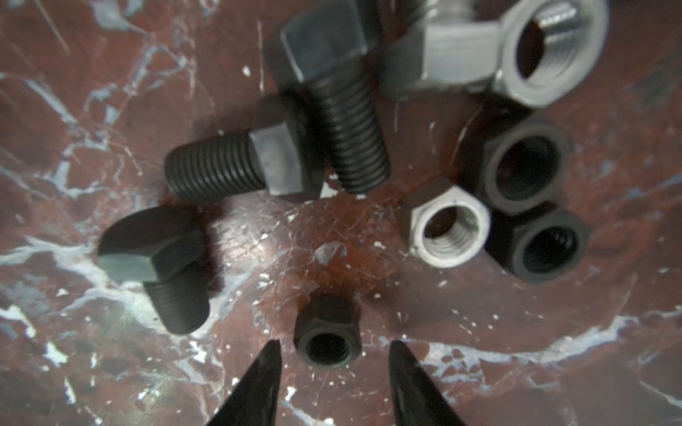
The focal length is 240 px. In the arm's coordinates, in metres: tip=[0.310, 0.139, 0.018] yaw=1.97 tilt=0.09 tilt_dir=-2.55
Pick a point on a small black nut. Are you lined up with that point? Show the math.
Small black nut: pixel (326, 341)
Spot straight below the gripper: (329, 351)
Offset right in the image: about -0.001 m
Offset up in the image: about 0.003 m
Image right, in the arm's axes = (cos(yaw), sin(yaw)) = (cos(1.97), sin(1.97)) = (-0.389, 0.921)
Image up, in the arm's axes = (-sin(yaw), cos(yaw)) = (-0.921, -0.389)
Move = offset right * image right + offset up * image up = -0.001 * (-0.389, 0.921) + 0.003 * (-0.921, -0.389) = (-0.002, -0.002) m
Goal = tip + move = (0.310, 0.139) + (-0.002, -0.002) = (0.308, 0.137) m
Length of the move = sqrt((-0.002)^2 + (-0.002)^2) = 0.003 m
Lined up (within 0.02 m)? 0.003 < 0.02, so yes
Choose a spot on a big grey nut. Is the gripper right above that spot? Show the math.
Big grey nut: pixel (546, 48)
Spot straight below the gripper: (329, 351)
Offset right in the image: about 0.053 m
Offset up in the image: about 0.096 m
Image right, in the arm's axes = (cos(yaw), sin(yaw)) = (cos(1.97), sin(1.97)) = (-0.389, 0.921)
Image up, in the arm's axes = (-sin(yaw), cos(yaw)) = (-0.921, -0.389)
Move = offset right * image right + offset up * image up = 0.053 * (-0.389, 0.921) + 0.096 * (-0.921, -0.389) = (-0.109, 0.011) m
Goal = tip + move = (0.310, 0.139) + (-0.109, 0.011) = (0.201, 0.150) m
Length of the move = sqrt((-0.109)^2 + 0.011^2) = 0.110 m
Lined up (within 0.02 m)? 0.110 >= 0.02, so no
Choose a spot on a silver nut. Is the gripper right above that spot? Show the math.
Silver nut: pixel (448, 227)
Spot straight below the gripper: (329, 351)
Offset right in the image: about 0.041 m
Offset up in the image: about 0.048 m
Image right, in the arm's axes = (cos(yaw), sin(yaw)) = (cos(1.97), sin(1.97)) = (-0.389, 0.921)
Image up, in the arm's axes = (-sin(yaw), cos(yaw)) = (-0.921, -0.389)
Move = offset right * image right + offset up * image up = 0.041 * (-0.389, 0.921) + 0.048 * (-0.921, -0.389) = (-0.060, 0.019) m
Goal = tip + move = (0.310, 0.139) + (-0.060, 0.019) = (0.250, 0.158) m
Length of the move = sqrt((-0.060)^2 + 0.019^2) = 0.063 m
Lined up (within 0.02 m)? 0.063 >= 0.02, so no
